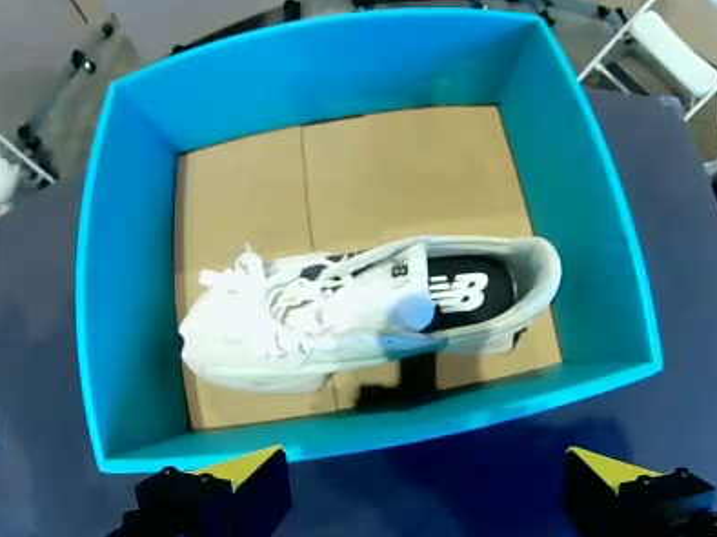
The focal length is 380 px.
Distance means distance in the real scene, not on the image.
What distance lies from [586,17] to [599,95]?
72.12 inches

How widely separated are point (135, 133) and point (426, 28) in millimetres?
265

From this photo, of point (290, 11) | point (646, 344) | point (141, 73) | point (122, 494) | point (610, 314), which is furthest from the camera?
point (290, 11)

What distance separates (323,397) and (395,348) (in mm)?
128

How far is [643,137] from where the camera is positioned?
14.77 inches

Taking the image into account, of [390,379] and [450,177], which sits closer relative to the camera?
[390,379]

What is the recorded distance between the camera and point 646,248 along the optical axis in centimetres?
33.8

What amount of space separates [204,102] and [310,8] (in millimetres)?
1556

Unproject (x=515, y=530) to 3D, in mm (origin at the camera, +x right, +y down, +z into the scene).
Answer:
(140, 246, 276)

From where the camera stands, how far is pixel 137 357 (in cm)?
26.3

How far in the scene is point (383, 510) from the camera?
0.958 feet

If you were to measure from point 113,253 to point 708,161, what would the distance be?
7.113 ft

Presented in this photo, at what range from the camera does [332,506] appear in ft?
0.970

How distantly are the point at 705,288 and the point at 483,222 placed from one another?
0.988 ft

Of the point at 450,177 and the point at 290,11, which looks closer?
the point at 450,177

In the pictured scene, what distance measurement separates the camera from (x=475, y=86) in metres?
0.350

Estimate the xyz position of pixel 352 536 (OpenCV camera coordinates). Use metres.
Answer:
(-0.016, 0.239, 0.287)

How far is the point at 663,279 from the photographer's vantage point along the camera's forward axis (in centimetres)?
32.8

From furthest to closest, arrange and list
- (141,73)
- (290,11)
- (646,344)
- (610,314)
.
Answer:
(290,11)
(141,73)
(610,314)
(646,344)

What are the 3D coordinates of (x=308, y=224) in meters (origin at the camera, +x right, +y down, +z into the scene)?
(-0.047, -0.041, 0.356)

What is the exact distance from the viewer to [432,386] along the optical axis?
1.035 ft

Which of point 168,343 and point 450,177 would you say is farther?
point 450,177

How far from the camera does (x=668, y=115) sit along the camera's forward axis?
1.265ft
